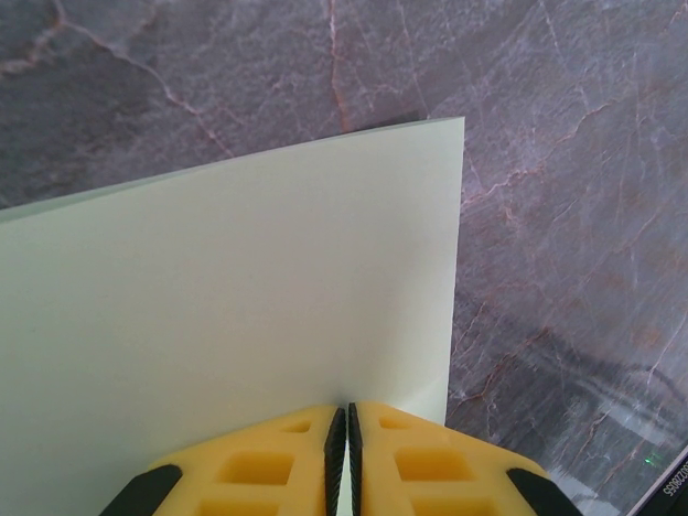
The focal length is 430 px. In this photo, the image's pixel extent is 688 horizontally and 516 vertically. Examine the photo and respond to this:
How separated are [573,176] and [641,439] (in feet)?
0.674

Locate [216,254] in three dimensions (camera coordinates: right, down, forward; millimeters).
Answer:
(-19, -1, 63)

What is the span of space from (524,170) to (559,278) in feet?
0.139

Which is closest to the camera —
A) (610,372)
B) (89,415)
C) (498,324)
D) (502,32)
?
(89,415)

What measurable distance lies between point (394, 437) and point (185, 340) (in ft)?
0.123

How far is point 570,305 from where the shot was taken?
135mm

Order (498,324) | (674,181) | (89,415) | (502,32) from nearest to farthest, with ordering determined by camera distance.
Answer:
1. (89,415)
2. (502,32)
3. (498,324)
4. (674,181)

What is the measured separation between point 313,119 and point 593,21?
7.3cm

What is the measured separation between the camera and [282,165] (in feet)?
0.211

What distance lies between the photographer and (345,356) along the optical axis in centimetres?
8.6

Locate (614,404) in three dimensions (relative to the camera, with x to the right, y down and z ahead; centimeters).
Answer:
(12.0, 6.5, 19.3)

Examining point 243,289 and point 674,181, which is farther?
point 674,181

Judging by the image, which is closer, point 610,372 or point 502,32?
point 502,32

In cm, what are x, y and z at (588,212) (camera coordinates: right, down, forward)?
(6.8, -1.3, 12.2)

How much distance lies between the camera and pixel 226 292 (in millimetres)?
66

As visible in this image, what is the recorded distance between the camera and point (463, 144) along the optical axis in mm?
85

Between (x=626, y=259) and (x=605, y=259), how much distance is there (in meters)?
0.016

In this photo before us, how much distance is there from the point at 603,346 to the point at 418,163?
0.128m

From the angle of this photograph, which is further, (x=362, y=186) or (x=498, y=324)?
(x=498, y=324)

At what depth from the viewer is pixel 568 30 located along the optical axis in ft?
0.300

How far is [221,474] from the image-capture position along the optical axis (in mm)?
66

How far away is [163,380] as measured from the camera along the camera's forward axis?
65 millimetres

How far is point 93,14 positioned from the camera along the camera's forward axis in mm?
47
